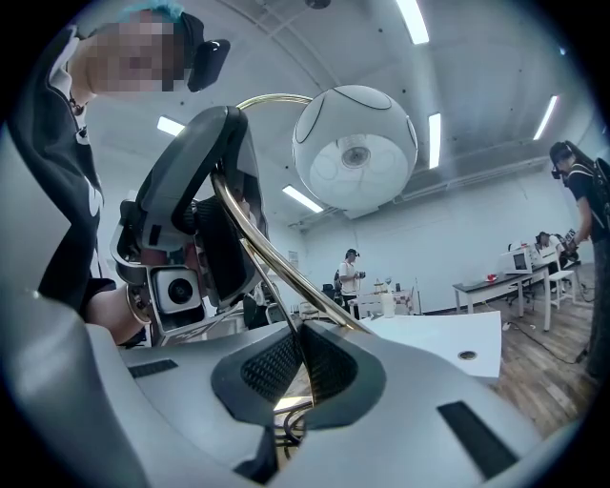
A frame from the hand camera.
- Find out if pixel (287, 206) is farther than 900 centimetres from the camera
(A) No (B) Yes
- (A)
